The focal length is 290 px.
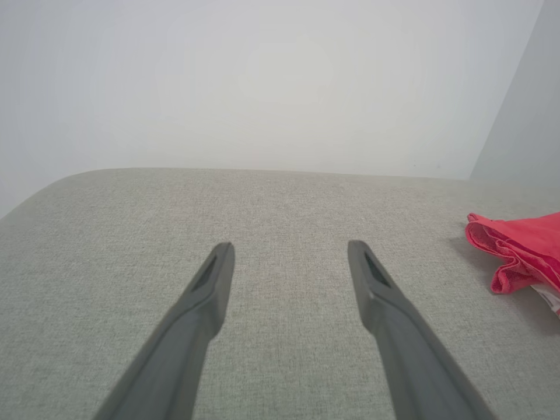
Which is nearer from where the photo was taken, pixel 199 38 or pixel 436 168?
pixel 199 38

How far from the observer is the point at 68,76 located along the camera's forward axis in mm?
577

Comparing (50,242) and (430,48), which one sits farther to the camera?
(430,48)

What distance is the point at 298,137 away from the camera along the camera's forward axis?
0.660m

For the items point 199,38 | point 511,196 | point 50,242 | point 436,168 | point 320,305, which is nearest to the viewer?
point 320,305

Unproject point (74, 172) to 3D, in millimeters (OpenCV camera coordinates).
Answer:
(-470, -86, 671)

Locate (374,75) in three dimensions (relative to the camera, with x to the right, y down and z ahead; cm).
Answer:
(20.1, -28.6, 60.4)

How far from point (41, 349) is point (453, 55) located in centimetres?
79.2

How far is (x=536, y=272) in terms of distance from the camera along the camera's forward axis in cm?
22.2

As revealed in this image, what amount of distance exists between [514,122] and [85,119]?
3.262ft

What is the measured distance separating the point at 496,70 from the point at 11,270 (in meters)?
0.889

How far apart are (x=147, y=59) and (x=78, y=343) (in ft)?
1.790

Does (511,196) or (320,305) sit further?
(511,196)

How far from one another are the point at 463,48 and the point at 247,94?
46.9 cm

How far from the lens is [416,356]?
6.0cm

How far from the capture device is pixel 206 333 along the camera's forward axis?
78 millimetres

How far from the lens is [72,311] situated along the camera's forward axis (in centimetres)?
22.7

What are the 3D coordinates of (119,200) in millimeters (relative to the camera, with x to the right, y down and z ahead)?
(-206, -11, 377)

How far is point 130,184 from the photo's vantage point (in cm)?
42.6

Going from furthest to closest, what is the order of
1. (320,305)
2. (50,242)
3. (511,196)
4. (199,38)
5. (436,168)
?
(436,168), (199,38), (511,196), (50,242), (320,305)

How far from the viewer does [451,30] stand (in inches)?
22.27

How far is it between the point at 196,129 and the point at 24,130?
36.5 cm

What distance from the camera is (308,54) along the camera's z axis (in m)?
0.579
